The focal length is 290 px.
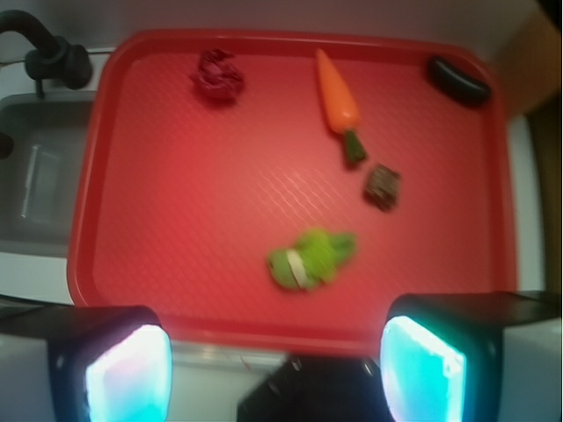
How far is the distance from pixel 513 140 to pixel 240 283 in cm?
32.7

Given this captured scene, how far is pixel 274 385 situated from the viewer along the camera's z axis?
244 mm

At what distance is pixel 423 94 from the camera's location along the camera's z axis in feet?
0.971

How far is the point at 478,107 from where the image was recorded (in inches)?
11.57

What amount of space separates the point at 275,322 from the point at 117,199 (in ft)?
0.639

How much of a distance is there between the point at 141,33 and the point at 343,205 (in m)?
0.277

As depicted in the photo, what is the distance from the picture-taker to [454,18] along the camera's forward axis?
0.264 meters

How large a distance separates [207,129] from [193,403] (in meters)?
0.264

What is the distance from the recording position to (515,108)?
11.02 inches

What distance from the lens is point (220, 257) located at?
0.275 m

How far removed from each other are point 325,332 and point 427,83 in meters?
0.277

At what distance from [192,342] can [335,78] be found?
0.286 meters

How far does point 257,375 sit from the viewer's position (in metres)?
0.260

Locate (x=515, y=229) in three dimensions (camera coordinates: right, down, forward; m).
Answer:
(0.240, 0.013, 0.262)

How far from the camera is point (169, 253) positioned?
0.907 feet

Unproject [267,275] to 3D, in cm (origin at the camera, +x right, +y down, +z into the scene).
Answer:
(0.0, 5.6, 27.1)

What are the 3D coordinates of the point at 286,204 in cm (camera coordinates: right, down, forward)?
(1.8, -1.0, 28.0)

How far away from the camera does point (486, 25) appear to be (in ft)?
0.872
